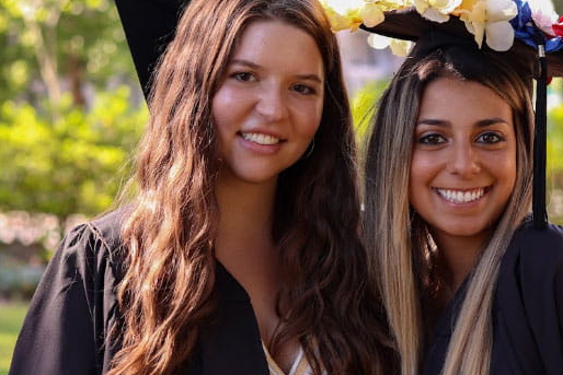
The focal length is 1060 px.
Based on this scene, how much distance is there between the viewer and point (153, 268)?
2.68 meters

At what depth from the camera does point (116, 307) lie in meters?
2.69

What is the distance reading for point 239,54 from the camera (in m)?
2.77

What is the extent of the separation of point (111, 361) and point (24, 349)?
216mm

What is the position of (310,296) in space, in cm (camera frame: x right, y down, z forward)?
(8, 30, 294)

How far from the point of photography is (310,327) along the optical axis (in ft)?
9.48

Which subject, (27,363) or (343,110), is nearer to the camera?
(27,363)

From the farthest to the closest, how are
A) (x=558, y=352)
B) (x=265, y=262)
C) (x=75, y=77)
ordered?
(x=75, y=77), (x=265, y=262), (x=558, y=352)

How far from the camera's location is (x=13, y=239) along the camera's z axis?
12.8 metres

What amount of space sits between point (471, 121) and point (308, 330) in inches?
28.4

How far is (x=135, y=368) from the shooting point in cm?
258

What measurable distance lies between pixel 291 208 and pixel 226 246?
0.87 ft

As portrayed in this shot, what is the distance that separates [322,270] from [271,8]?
2.46ft

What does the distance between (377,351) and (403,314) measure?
14 centimetres

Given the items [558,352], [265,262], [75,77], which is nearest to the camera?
[558,352]

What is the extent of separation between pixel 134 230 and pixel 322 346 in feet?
1.95

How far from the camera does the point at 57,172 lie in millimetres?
11508

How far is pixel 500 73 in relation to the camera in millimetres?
2915

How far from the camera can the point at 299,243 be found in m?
3.06

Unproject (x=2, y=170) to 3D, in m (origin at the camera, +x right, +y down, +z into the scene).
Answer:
(-3.07, -0.19, 11.88)

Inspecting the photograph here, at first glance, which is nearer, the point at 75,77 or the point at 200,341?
the point at 200,341

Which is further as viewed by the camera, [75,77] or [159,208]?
[75,77]

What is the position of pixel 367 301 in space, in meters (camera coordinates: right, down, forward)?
(0.25, 0.33, 3.09)
